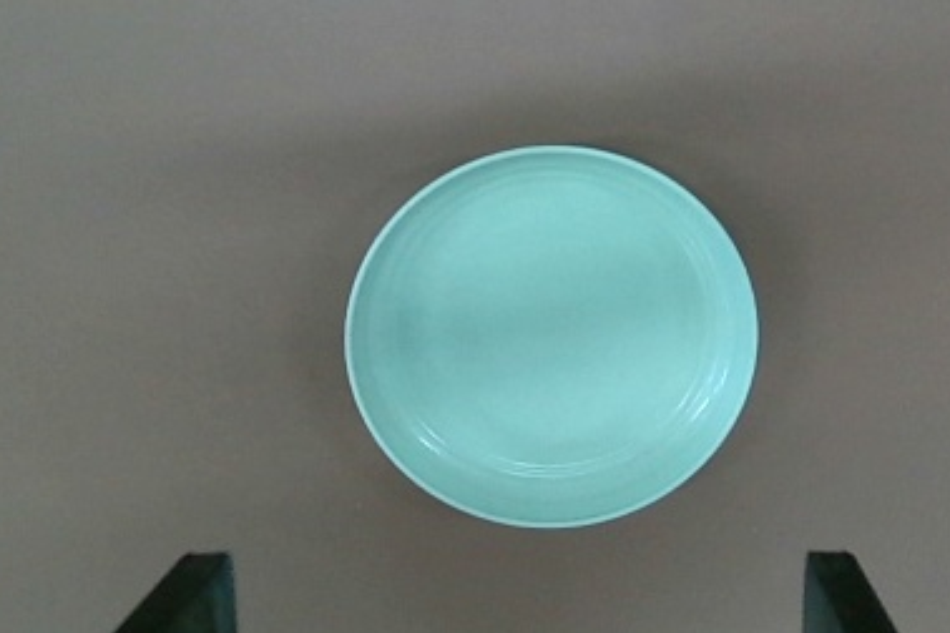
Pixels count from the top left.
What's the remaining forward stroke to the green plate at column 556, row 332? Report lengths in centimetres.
Around 32.0 centimetres

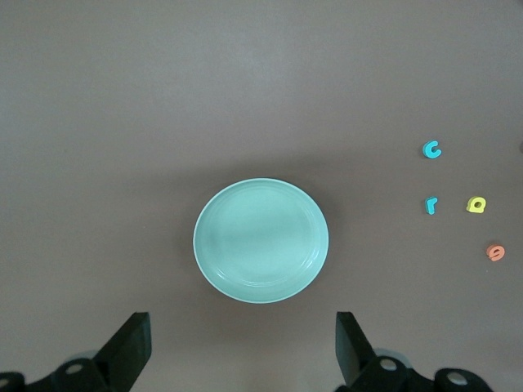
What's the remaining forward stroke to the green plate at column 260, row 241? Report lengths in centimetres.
Around 31.6 centimetres

